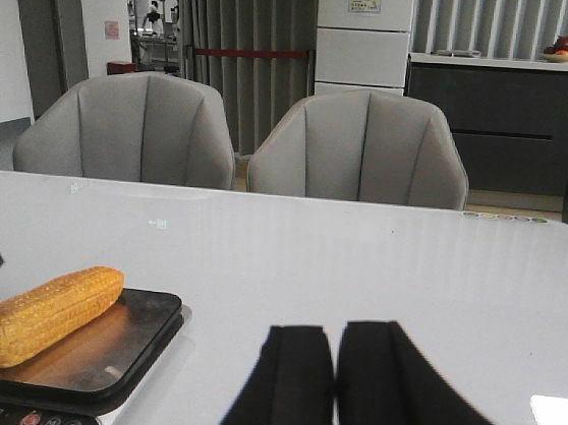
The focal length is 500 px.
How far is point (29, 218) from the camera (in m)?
0.740
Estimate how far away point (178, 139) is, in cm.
117.9
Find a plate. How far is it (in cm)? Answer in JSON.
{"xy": [555, 58], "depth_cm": 314.3}
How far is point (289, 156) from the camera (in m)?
1.139
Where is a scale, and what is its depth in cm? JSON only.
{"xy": [64, 398], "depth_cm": 34.3}
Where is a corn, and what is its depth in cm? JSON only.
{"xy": [37, 317], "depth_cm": 36.5}
